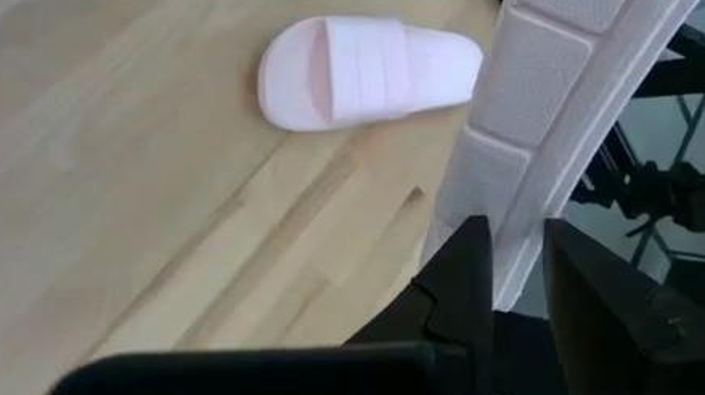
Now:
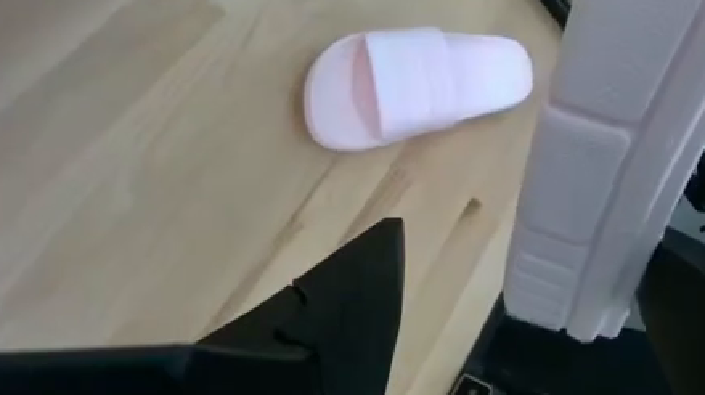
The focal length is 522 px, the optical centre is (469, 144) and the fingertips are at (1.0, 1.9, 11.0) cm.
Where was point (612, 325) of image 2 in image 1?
[507, 299]
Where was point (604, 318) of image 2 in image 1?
[501, 293]
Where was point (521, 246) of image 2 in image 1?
[437, 236]
